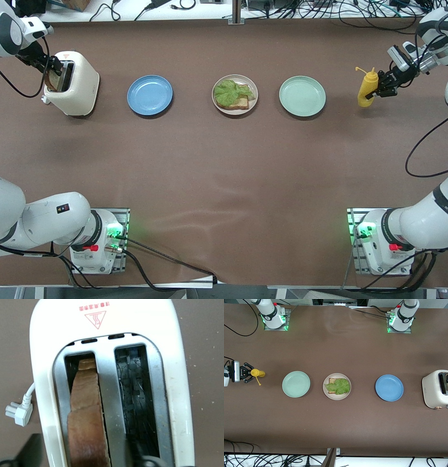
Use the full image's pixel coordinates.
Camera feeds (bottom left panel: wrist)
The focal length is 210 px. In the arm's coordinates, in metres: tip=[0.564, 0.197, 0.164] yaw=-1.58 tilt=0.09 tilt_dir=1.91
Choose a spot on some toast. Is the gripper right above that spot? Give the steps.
Toast: pixel (88, 437)
Going straight down, the gripper lands at: (83, 443)
Offset right in the image ~ 0.011 m
Offset up in the image ~ 0.028 m
Image right, in the arm's axes = (cos(yaw), sin(yaw)) = (cos(-1.58), sin(-1.58)) = (-0.009, -1.000)
Image up, in the arm's axes = (-sin(yaw), cos(yaw)) = (1.000, -0.009)
Move = offset right * image right + offset up * image up = 0.011 * (-0.009, -1.000) + 0.028 * (1.000, -0.009) = (0.028, -0.011) m
New position = tip + move = (0.564, 0.197) + (0.028, -0.011) = (0.592, 0.186) m
Length of the move = sqrt(0.028**2 + (-0.011)**2) = 0.030 m
Lined up (within 0.02 m)? 0.030 >= 0.02, so no
